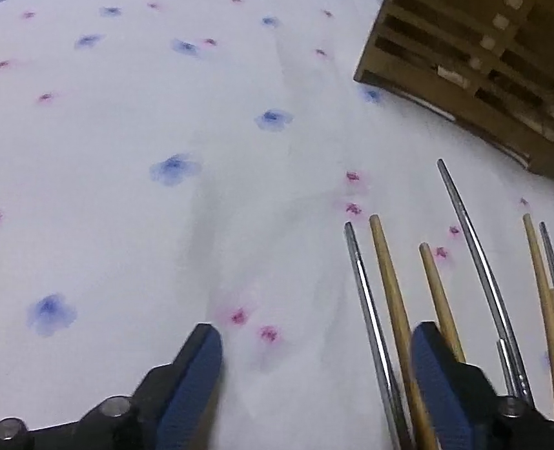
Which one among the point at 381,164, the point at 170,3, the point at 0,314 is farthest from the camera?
the point at 170,3

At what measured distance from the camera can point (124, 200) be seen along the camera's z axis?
0.158 meters

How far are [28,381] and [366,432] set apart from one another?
4.81 inches

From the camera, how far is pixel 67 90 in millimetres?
184

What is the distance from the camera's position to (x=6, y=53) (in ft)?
0.628

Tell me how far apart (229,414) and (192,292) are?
46 millimetres

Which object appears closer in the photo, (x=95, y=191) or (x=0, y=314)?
(x=0, y=314)

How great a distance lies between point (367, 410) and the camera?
0.132m

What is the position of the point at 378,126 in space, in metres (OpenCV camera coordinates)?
(0.056, -0.055, 0.212)

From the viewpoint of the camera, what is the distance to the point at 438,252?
0.175 meters

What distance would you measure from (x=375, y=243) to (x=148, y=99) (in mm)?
133

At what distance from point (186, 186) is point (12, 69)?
0.470 feet

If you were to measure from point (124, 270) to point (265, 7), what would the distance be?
0.707 ft

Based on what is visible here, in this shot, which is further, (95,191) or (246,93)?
(246,93)

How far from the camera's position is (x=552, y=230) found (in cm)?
20.1

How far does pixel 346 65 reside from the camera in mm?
238

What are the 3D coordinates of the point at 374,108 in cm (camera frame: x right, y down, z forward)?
(5.6, -6.8, 22.0)

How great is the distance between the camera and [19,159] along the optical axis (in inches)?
6.18

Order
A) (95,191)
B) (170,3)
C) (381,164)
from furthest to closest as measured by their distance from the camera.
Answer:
1. (170,3)
2. (381,164)
3. (95,191)

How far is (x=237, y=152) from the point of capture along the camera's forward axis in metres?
0.182

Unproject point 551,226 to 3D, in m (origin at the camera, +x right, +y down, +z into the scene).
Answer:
(0.166, 0.000, 0.202)

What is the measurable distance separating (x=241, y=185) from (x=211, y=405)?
92 mm

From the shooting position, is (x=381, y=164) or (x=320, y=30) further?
(x=320, y=30)
